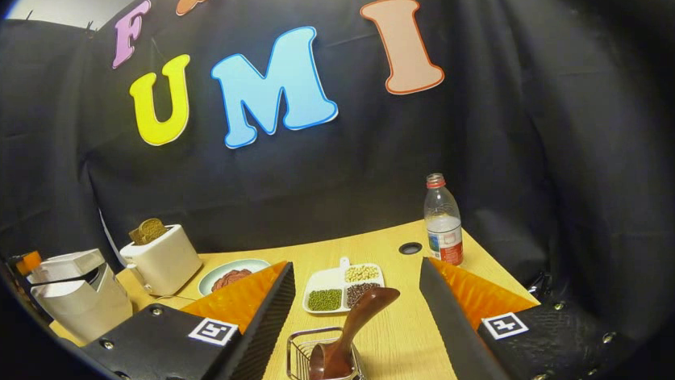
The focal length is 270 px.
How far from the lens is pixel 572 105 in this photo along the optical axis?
0.33 meters

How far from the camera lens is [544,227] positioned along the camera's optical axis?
0.53 m

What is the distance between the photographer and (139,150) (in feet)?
2.44

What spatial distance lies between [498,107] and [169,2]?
1227 millimetres

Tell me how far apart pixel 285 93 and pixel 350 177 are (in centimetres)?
30.2

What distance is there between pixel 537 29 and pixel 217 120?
2.935 ft

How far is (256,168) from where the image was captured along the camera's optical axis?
2.318 ft

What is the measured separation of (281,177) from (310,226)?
17.7cm

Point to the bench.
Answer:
(399,352)

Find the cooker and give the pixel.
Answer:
[77, 299]

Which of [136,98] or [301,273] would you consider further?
[136,98]

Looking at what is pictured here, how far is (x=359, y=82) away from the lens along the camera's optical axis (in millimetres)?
584

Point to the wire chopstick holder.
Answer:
(328, 376)

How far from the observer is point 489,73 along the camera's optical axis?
50.8cm

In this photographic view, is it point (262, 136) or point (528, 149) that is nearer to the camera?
point (528, 149)

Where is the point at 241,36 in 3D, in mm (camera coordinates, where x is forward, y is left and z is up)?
(604, 298, 501)

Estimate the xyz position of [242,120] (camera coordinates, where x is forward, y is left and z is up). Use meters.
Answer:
(0.670, 0.271, 0.213)

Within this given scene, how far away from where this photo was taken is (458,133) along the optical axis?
0.60 metres

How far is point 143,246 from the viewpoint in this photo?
52.0 centimetres
